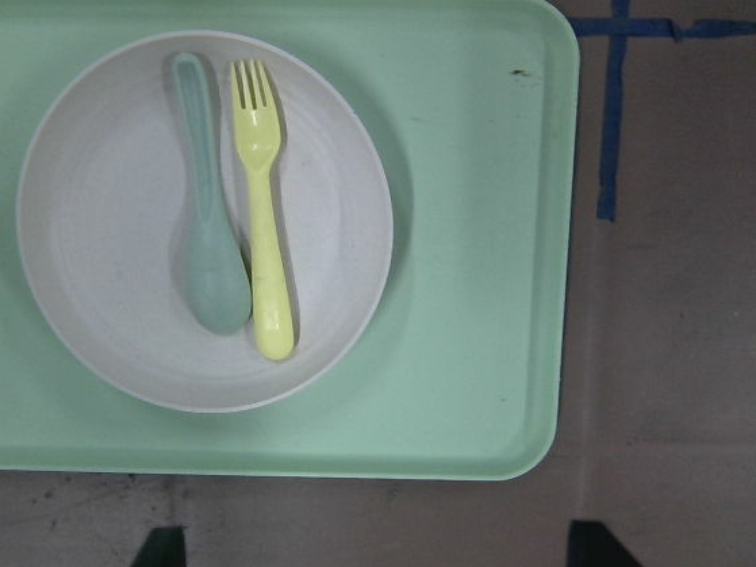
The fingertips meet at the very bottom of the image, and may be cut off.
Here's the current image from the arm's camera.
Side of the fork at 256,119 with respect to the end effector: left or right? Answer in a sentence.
Relative to the gripper, the fork is on the left.

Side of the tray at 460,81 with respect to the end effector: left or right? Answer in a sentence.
Relative to the gripper, the tray is on the right.

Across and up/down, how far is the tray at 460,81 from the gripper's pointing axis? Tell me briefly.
Move the gripper 60 mm right and 165 mm up.

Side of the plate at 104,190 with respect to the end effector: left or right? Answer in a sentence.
Relative to the gripper, the plate at 104,190 is on the left.

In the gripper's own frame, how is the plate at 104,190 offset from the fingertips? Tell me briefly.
You'd move 137 mm left, 107 mm up and 200 mm forward.

